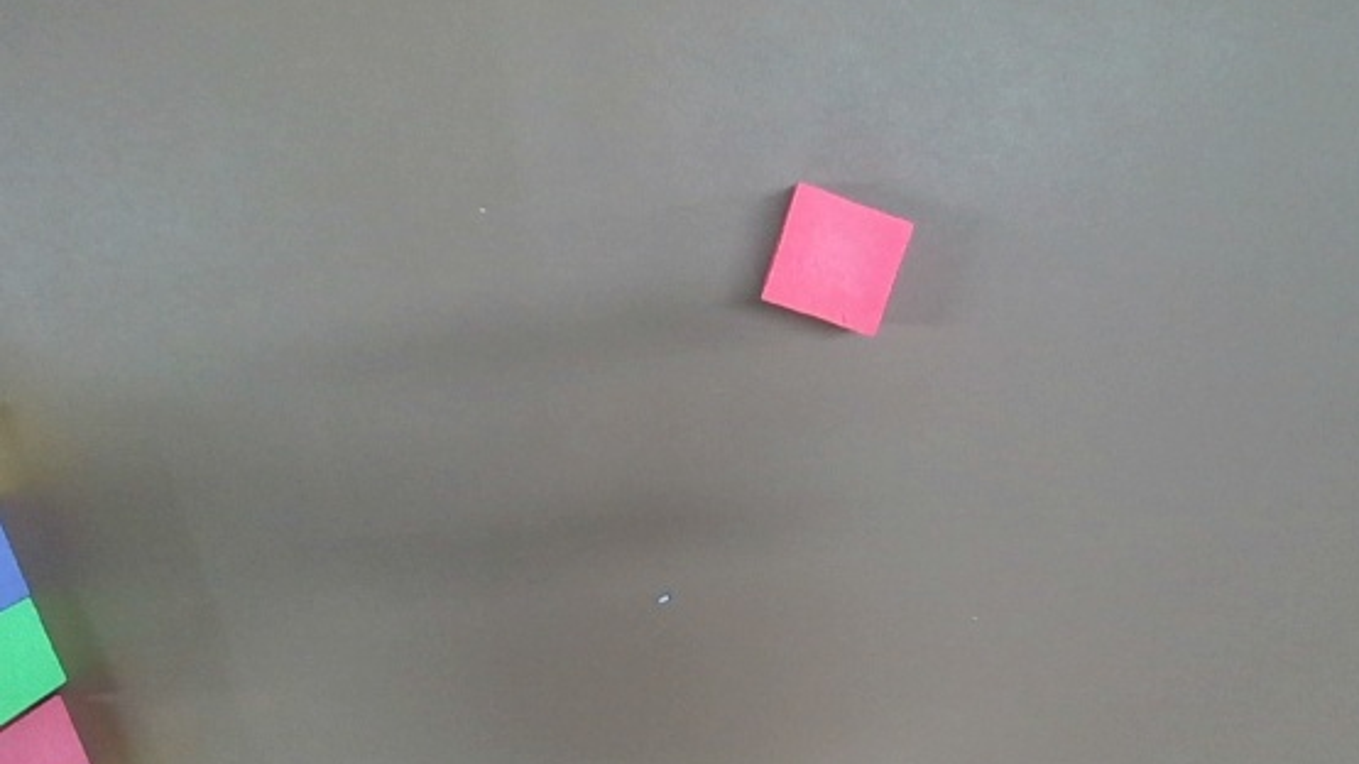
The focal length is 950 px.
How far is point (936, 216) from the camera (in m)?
0.520
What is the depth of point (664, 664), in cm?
60.6
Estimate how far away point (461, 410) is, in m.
0.550
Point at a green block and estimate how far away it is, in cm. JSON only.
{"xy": [30, 667], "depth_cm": 57.5}
